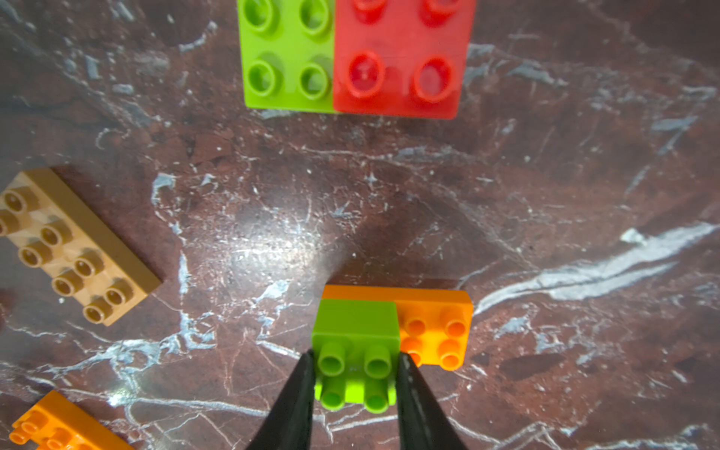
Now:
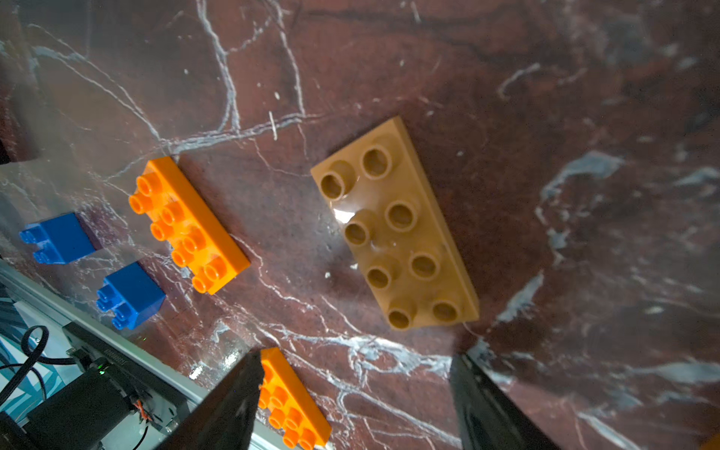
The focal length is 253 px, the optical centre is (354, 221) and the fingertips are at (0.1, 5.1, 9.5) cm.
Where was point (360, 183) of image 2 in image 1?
[18, 218]
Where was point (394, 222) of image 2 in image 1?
[49, 242]
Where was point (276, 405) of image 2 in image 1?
[56, 447]
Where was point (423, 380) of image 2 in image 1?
[170, 363]
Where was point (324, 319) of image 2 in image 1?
[78, 342]
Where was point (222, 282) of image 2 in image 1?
out of view
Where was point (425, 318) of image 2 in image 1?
[117, 308]
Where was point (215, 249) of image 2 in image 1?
out of view
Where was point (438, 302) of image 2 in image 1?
[105, 291]
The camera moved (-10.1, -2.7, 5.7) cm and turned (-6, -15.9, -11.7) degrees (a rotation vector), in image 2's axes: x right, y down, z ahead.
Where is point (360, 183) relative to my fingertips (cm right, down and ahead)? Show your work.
Match in image 1: (18, 218)
Lens distortion: small
Corrected for the turn = (18, 218) rotated by (6, 15.9, 11.7) degrees = (166, 149)
Disparity in x = 166 - 360 = -194 px
Pixels from centre = 166 - 354 = -188 px
Depth = (focal length · move right - pixels from centre · move ahead) / disparity = (253 · (-10.1) - (-188) · 5.7) / (-194) = (-2555.3 - (-1071.6)) / (-194) = -1483.7 / (-194) = 7.6 cm
Right of the camera ≈ 0.2 cm
Down from the camera ≈ -1.0 cm
From the fingertips = (right, down, depth) - fingertips = (0.2, -1.0, 7.6) - (0.1, 5.1, 9.5) = (0.1, -6.1, -1.9) cm
Would closing now pinch that exact spot? no
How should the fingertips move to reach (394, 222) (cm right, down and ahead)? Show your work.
Match in image 1: (49, 242)
Lens distortion: small
Corrected for the turn = (49, 242) rotated by (6, 15.9, 11.7) degrees = (183, 171)
Disparity in x = 183 - 394 = -211 px
Pixels from centre = 183 - 354 = -171 px
Depth = (focal length · move right - pixels from centre · move ahead) / disparity = (253 · (-10.1) - (-171) · 5.7) / (-211) = (-2555.3 - (-974.7)) / (-211) = -1580.6 / (-211) = 7.5 cm
Right of the camera = (x - centre x) · depth / focal length = (394 - 354) · 7.5 / 253 = 1.2 cm
Down from the camera = (y - centre y) · depth / focal length = (222 - 221) · 7.5 / 253 = 0.0 cm
From the fingertips = (right, down, depth) - fingertips = (1.2, 0.0, 7.5) - (0.1, 5.1, 9.5) = (1.1, -5.1, -2.0) cm
Would closing now pinch that exact spot? no
